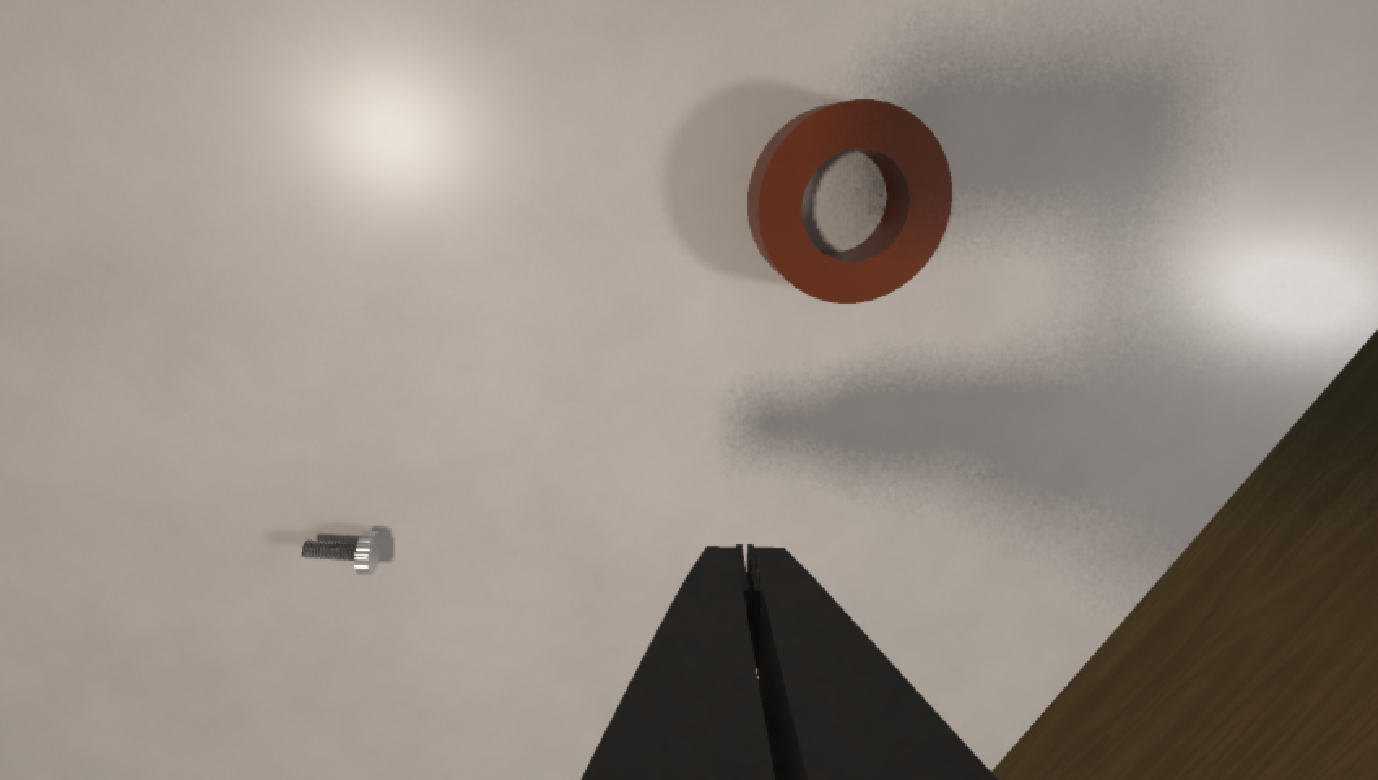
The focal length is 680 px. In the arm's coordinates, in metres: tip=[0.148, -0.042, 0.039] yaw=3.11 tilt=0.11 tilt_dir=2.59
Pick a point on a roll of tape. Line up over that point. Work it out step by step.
Roll of tape: at (901, 220)
Going straight down, the gripper lands at: (685, 370)
Offset right in the picture ~ 0.063 m
Offset up in the picture ~ 0.052 m
Picture right, in the arm's axes = (cos(yaw), sin(yaw)) = (cos(3.11), sin(3.11)) = (-1.000, 0.032)
Picture up, in the arm's axes = (-sin(yaw), cos(yaw)) = (-0.032, -1.000)
Move = offset right * picture right + offset up * picture up = 0.063 * (-1.000, 0.032) + 0.052 * (-0.032, -1.000) = (-0.065, -0.050) m
Target = tip + move = (0.148, -0.042) + (-0.065, -0.050) = (0.083, -0.092) m
Length of the move = sqrt((-0.065)**2 + (-0.050)**2) = 0.082 m
Lined up already (within 0.02 m)? 0.082 >= 0.02, so no
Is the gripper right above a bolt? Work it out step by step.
Bolt: at (348, 551)
Going straight down, the gripper lands at: (685, 370)
Offset right in the picture ~ -0.114 m
Offset up in the picture ~ -0.060 m
Picture right, in the arm's axes = (cos(yaw), sin(yaw)) = (cos(3.11), sin(3.11)) = (-1.000, 0.032)
Picture up, in the arm's axes = (-sin(yaw), cos(yaw)) = (-0.032, -1.000)
Move = offset right * picture right + offset up * picture up = -0.114 * (-1.000, 0.032) + (-0.060) * (-0.032, -1.000) = (0.116, 0.056) m
Target = tip + move = (0.148, -0.042) + (0.116, 0.056) = (0.264, 0.014) m
Length of the move = sqrt(0.116**2 + 0.056**2) = 0.129 m
Lined up (within 0.02 m)? 0.129 >= 0.02, so no
